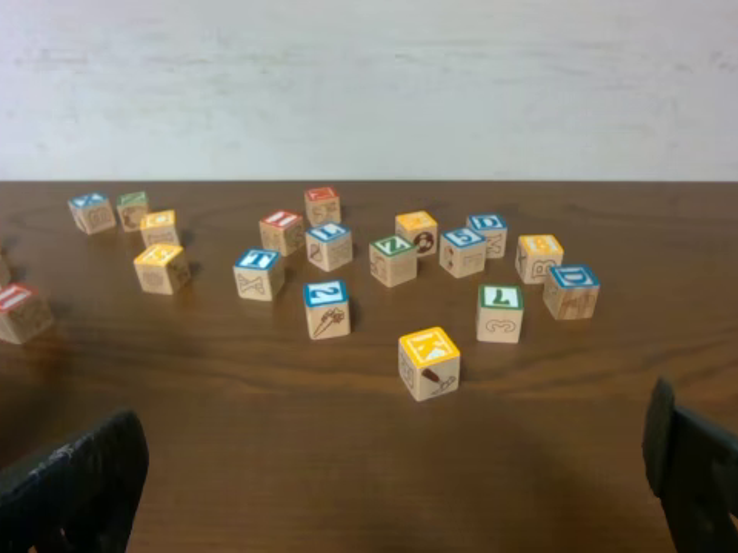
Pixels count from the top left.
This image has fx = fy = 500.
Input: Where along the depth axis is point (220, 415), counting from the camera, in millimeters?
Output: 312 mm
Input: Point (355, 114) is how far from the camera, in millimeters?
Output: 576 mm
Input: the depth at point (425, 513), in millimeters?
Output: 252 mm
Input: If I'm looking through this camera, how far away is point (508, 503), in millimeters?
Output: 255 mm
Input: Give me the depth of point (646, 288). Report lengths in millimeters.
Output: 410 mm
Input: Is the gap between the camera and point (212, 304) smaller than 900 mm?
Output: yes
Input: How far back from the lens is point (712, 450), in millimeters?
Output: 75 mm
